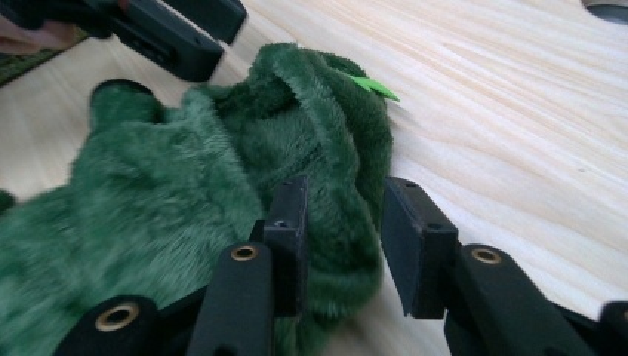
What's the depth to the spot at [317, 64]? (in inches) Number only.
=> 4.6
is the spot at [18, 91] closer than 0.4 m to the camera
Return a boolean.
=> True
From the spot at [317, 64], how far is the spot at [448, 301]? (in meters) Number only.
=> 0.088
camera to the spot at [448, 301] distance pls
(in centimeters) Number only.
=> 6.9
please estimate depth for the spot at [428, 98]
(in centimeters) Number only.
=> 18.1
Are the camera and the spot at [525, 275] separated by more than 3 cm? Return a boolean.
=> True
